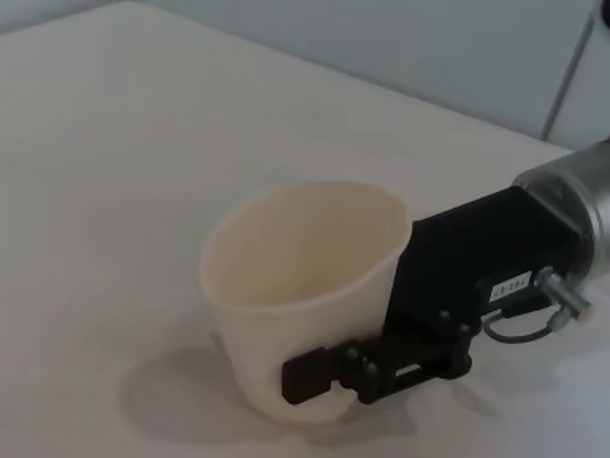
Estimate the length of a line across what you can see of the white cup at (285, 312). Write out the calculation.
Physical size ~ 9.5 cm
Edge pixels: (257, 407), (325, 183)
Size in the image = sqrt((325 - 257)**2 + (407 - 183)**2) = 234 px
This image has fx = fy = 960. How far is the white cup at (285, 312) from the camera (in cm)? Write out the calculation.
Depth = focal length * physical size / size in the image = 960 * 9.5 / 234 = 39.0 cm
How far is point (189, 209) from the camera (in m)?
0.545
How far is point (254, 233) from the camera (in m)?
0.388
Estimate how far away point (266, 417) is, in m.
0.401
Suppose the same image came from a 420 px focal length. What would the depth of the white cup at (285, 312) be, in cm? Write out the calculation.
Depth = focal length * physical size / size in the image = 420 * 9.5 / 234 = 17.1 cm
